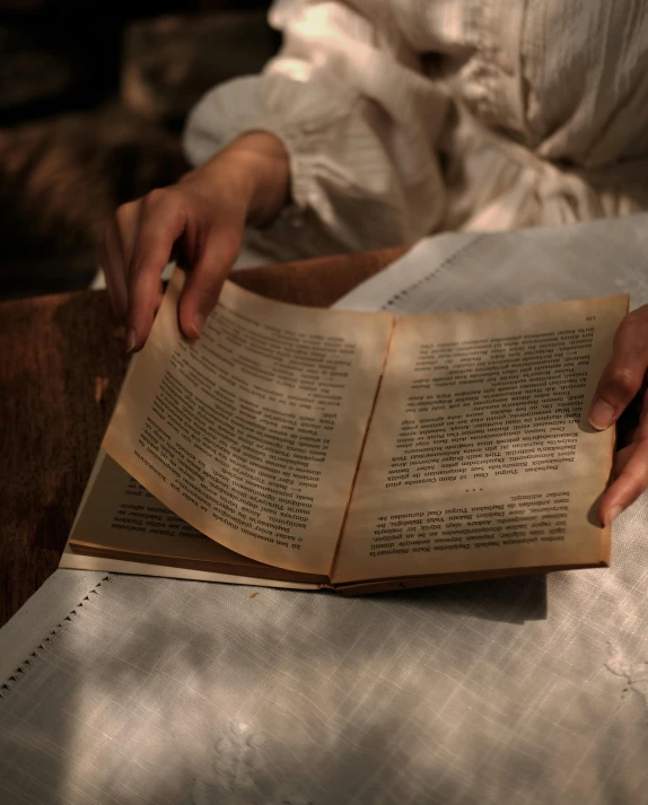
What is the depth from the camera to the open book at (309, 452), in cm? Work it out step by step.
Opposite edges: (109, 423), (615, 448)
True size parallel to the image plane: about 28.5 cm
Size in the image = sqrt((615 - 109)^2 + (448 - 423)^2) = 507 px
Focal length: about 790 px
Depth = focal length * true size / size in the image = 790 * 28.5 / 507 = 44.4 cm
